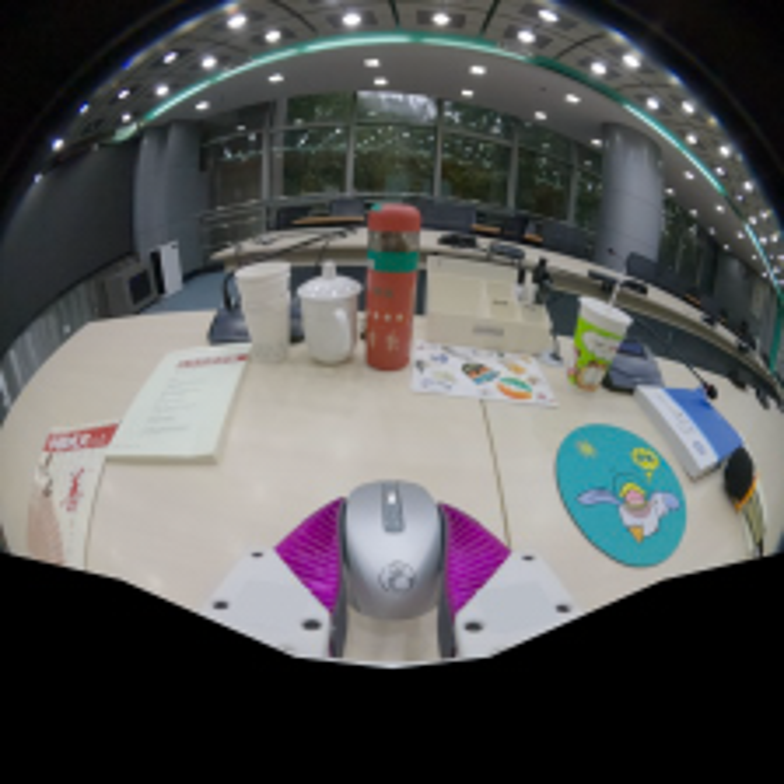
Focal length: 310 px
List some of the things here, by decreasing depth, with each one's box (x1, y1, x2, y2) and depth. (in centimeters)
- beige storage box: [427, 256, 553, 354], 51.0 cm
- sticker sheet: [413, 340, 556, 406], 44.0 cm
- clear plastic cup: [242, 294, 290, 364], 39.8 cm
- white ceramic mug: [298, 262, 360, 364], 37.1 cm
- clear plastic cup: [567, 298, 634, 392], 34.1 cm
- red bottle: [364, 203, 420, 371], 32.6 cm
- white notepad: [108, 343, 252, 458], 32.2 cm
- round teal mouse pad: [556, 424, 686, 567], 24.8 cm

